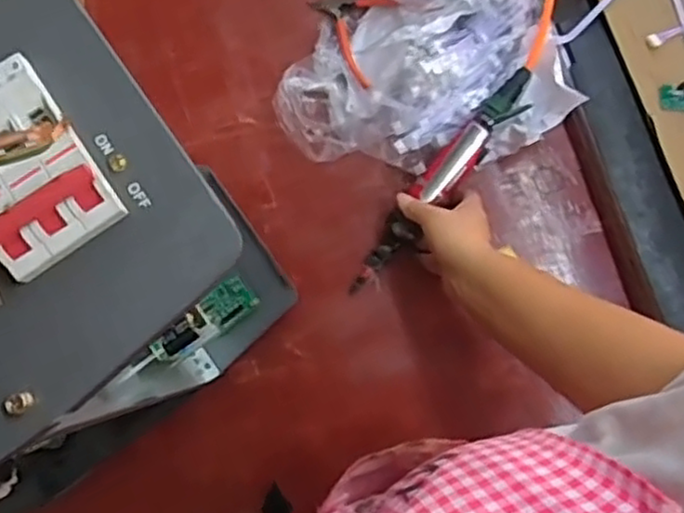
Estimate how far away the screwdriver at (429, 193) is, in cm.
71.6
